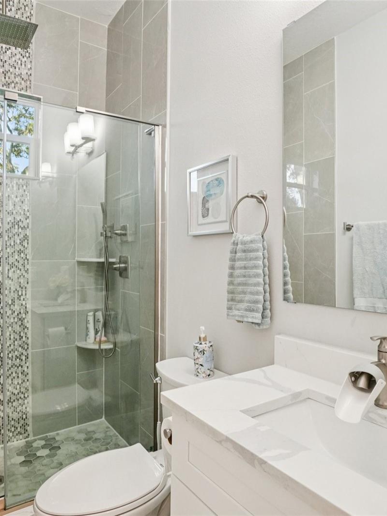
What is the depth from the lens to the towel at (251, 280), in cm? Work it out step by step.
Opposite edges: (256, 233), (256, 327)
True size across the line of sight: about 34.7 cm
Apparent size = 327 - 233 = 94 px
Focal length: about 320 px
Distance from the camera = focal length * true size / apparent size = 320 * 34.7 / 94 = 118.1 cm
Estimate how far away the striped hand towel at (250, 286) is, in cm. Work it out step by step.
Opposite edges: (255, 233), (255, 327)
True size across the line of sight: about 34.6 cm
Apparent size = 327 - 233 = 94 px
Distance from the camera = focal length * true size / apparent size = 320 * 34.6 / 94 = 117.8 cm
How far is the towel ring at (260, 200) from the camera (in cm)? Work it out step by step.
Opposite edges: (261, 191), (261, 236)
True size across the line of sight: about 16.8 cm
Apparent size = 236 - 191 = 45 px
Distance from the camera = focal length * true size / apparent size = 320 * 16.8 / 45 = 119.5 cm
